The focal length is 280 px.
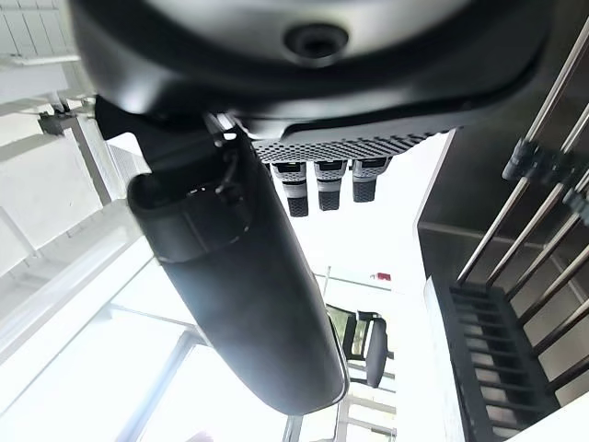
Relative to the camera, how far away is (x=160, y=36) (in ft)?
0.140

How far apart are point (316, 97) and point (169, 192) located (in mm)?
41

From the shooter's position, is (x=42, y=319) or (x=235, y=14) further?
(x=42, y=319)

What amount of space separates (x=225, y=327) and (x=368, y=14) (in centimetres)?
8.3

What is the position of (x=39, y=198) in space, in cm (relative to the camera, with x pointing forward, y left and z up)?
(180.5, 165.3, 20.3)

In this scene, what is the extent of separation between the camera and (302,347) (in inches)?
3.56

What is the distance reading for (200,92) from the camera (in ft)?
0.161

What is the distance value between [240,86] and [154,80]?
0.014m

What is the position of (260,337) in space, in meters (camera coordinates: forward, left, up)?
(0.087, 0.010, -0.034)

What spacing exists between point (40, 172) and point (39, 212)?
0.266m

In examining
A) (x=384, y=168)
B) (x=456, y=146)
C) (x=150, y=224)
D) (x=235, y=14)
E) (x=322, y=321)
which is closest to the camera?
(x=235, y=14)

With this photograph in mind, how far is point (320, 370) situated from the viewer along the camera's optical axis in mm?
97

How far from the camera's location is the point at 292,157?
4.04 inches

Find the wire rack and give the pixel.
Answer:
[525, 230]

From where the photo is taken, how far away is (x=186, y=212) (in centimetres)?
6.6

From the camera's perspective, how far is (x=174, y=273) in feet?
0.252

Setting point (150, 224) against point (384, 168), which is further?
point (384, 168)

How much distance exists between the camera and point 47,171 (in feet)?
5.899
